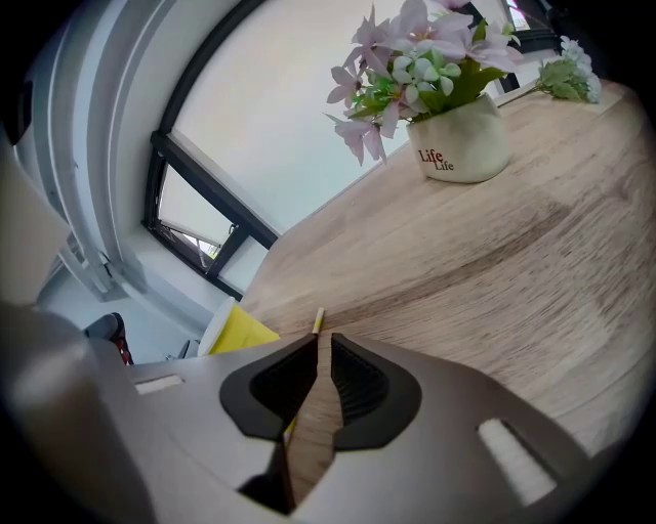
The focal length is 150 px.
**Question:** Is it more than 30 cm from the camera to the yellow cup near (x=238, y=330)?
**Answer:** no

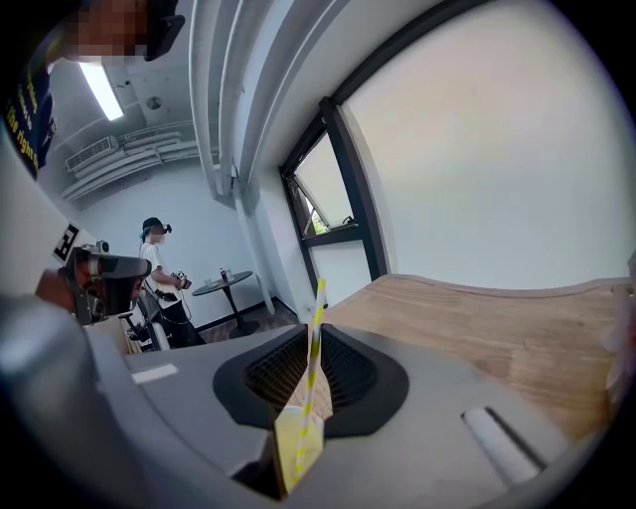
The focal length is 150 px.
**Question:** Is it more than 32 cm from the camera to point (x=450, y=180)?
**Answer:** yes

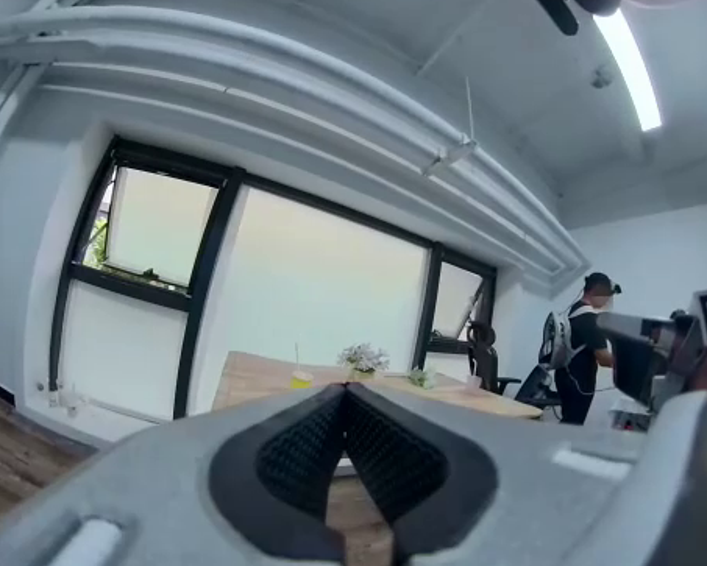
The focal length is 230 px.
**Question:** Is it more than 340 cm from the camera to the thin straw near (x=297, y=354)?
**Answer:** no

